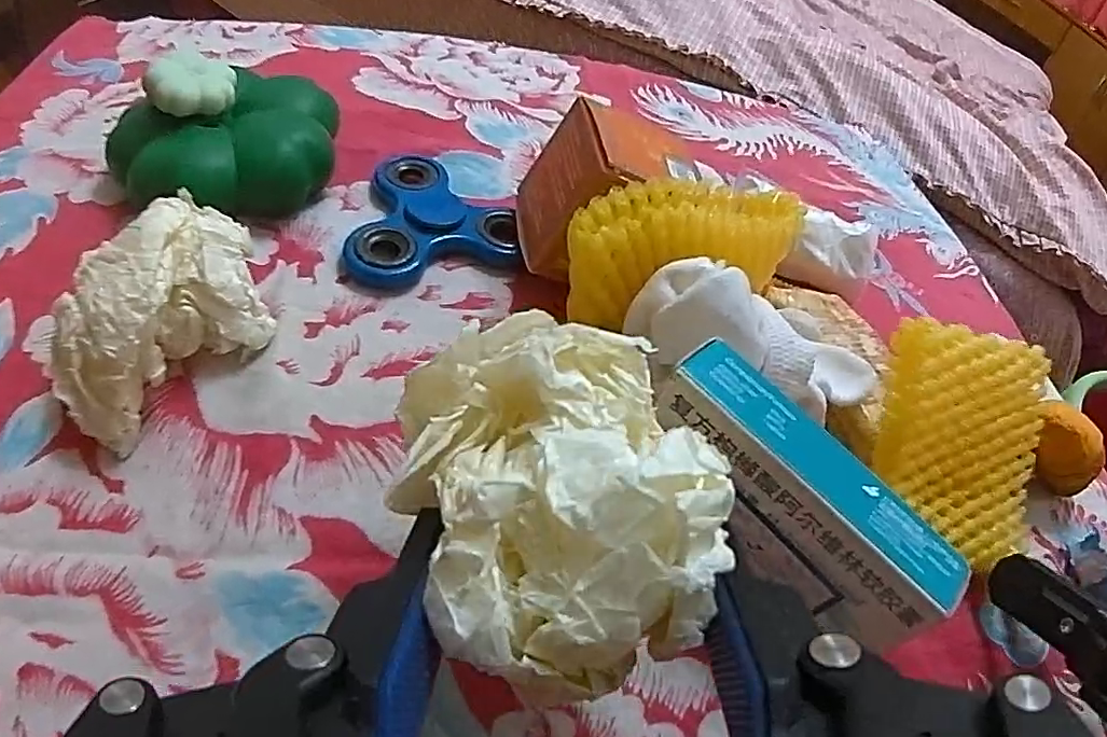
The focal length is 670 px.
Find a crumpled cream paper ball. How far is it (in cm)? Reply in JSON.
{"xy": [569, 486], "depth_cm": 9.2}
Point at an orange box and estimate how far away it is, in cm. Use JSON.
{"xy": [591, 163], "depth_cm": 19.2}
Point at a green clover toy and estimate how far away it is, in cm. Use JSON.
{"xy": [224, 152], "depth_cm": 19.6}
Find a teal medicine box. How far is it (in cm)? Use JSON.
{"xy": [817, 497], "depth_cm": 13.8}
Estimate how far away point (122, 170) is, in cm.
19.3
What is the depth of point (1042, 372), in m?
0.191
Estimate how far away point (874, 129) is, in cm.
68.4
